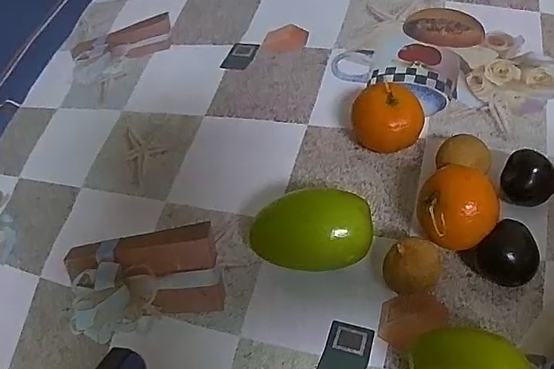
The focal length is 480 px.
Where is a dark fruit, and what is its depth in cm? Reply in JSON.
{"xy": [528, 177], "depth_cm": 21.2}
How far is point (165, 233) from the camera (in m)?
0.24
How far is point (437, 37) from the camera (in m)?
0.29
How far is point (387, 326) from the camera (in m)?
0.21
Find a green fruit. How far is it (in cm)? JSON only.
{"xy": [311, 230], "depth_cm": 20.0}
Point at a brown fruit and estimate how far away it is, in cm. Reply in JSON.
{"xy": [411, 266], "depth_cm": 19.8}
